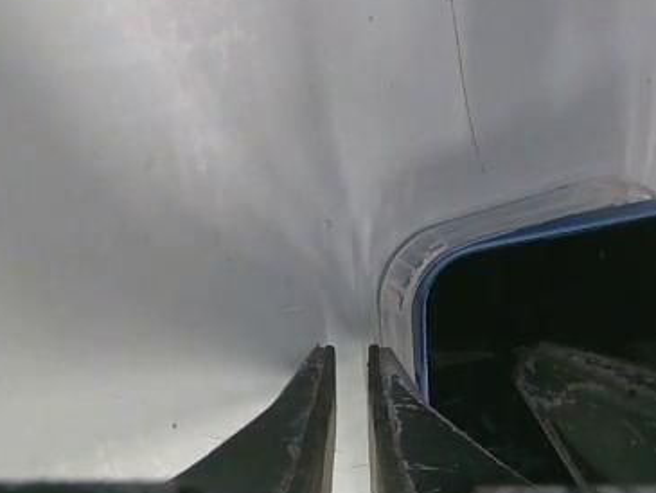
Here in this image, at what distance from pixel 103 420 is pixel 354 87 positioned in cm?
7.6

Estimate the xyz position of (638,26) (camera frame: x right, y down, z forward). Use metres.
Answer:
(0.067, -0.047, 0.149)

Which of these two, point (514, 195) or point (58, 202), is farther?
point (514, 195)

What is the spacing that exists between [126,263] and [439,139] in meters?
0.06

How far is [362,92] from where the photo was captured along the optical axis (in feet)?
0.42

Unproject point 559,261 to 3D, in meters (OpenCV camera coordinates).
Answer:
(0.049, 0.003, 0.145)

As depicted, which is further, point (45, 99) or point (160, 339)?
point (160, 339)

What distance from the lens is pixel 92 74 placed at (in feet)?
0.35

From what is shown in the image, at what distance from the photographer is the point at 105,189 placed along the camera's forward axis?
11.5 centimetres

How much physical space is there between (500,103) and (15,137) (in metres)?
0.09

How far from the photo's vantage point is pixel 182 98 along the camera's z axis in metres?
0.12

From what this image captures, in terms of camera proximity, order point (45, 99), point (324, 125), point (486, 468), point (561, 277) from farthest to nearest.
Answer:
point (561, 277), point (324, 125), point (45, 99), point (486, 468)

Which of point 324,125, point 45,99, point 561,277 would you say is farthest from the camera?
point 561,277

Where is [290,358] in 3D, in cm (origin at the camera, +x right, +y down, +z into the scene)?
(-0.7, 2.3, 14.1)

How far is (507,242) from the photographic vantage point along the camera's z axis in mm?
139

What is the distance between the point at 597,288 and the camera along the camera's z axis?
5.93 inches

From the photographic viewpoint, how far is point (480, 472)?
80 millimetres

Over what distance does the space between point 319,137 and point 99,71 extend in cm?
3.9

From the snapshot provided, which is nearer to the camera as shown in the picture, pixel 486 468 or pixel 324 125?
pixel 486 468

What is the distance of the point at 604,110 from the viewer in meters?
0.15

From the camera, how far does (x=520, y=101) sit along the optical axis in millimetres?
142

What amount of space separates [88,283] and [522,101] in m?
0.09
